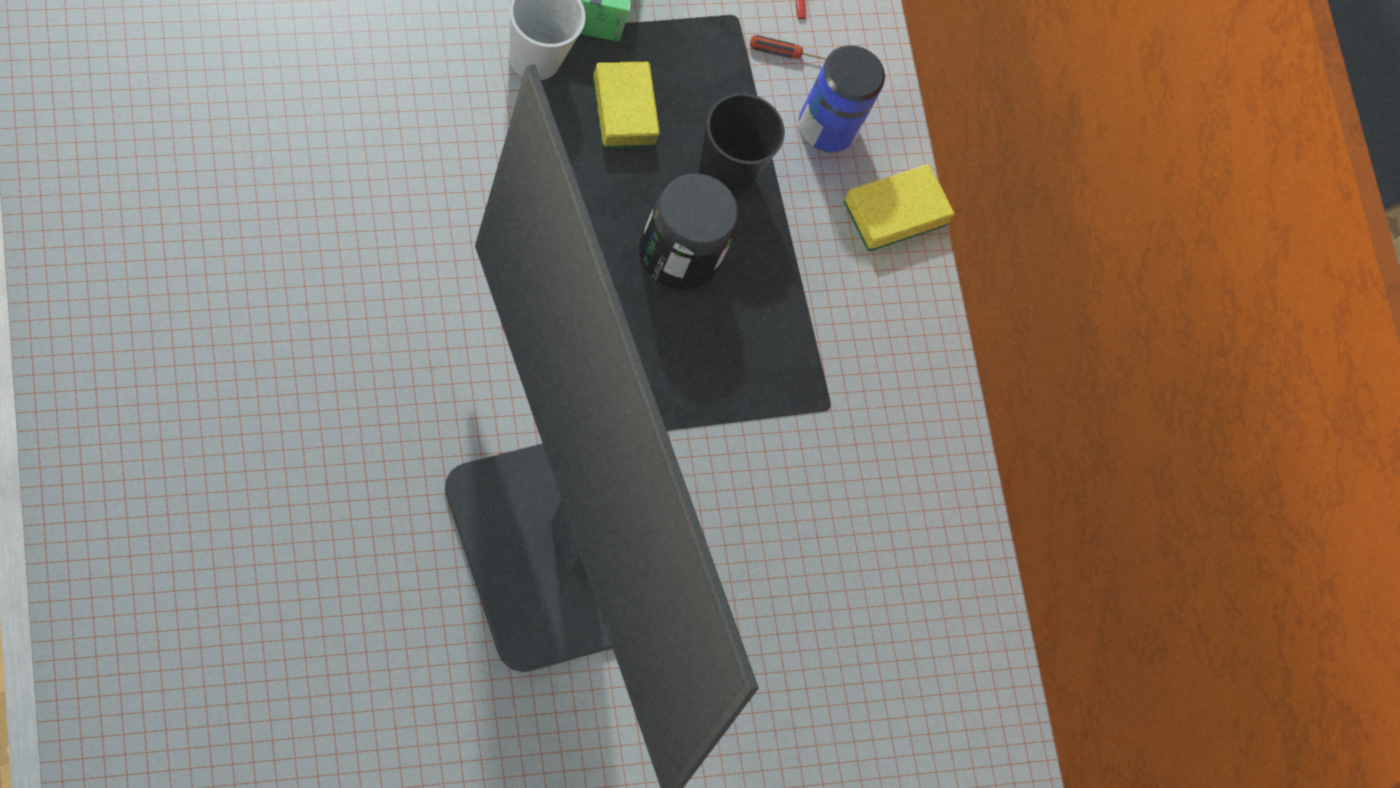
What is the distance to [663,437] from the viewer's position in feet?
7.380

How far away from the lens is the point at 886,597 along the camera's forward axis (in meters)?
2.745

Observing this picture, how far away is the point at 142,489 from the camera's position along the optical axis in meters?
2.634

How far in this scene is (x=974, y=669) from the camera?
2734 mm

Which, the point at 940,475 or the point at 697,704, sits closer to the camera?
the point at 697,704

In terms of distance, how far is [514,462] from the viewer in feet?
8.893

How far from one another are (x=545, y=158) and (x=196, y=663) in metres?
0.607

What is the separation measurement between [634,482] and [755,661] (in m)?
0.406

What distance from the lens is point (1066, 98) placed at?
10.196 ft

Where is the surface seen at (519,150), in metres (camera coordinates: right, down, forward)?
(-0.161, -0.217, 2.443)

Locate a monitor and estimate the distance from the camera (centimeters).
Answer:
(595, 478), 246.4 centimeters

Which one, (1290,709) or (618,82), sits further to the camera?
(618,82)

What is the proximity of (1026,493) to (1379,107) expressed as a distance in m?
0.800

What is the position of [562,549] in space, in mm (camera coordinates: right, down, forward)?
(-134, 152, 2679)

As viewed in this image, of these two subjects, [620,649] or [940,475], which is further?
[940,475]

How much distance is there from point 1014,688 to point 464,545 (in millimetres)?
567

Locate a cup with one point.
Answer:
(543, 33)

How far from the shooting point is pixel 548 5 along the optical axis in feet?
9.399

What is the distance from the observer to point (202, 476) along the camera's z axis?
2651 mm
